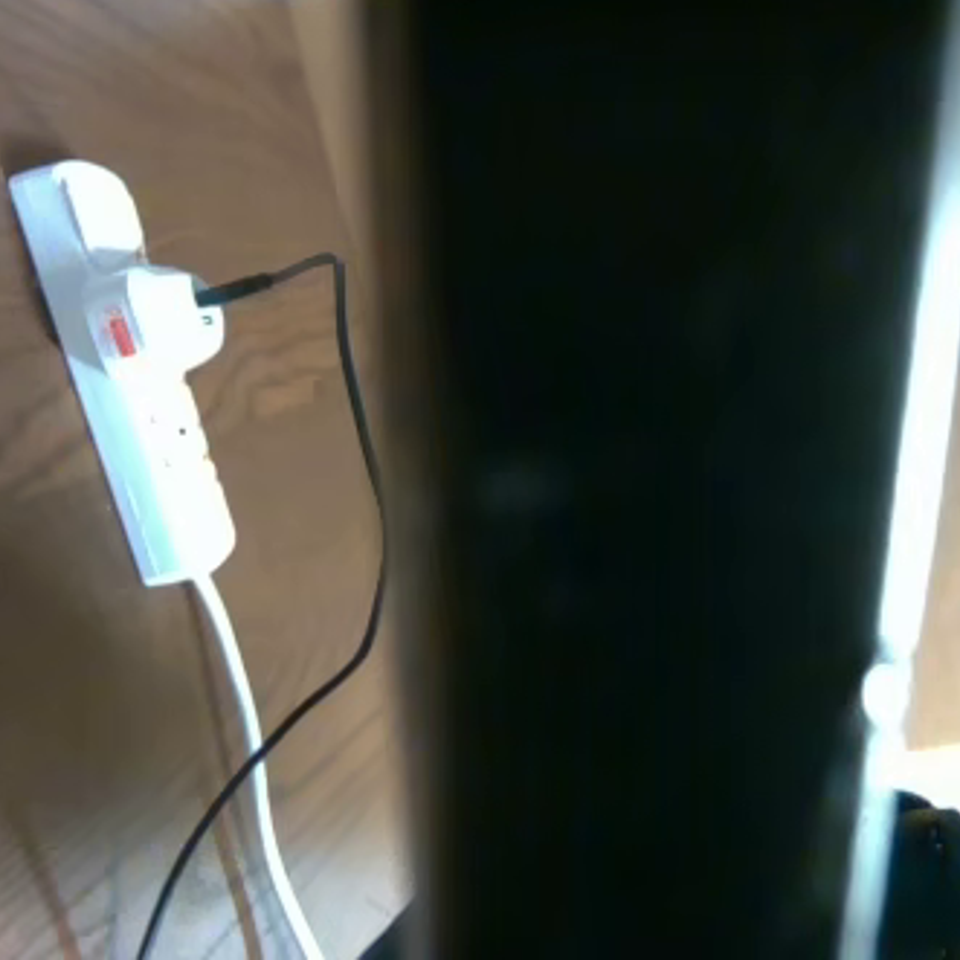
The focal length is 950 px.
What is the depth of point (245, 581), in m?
0.547
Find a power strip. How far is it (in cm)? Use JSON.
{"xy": [134, 332], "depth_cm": 41.7}
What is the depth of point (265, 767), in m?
0.523
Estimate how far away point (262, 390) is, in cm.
62.3
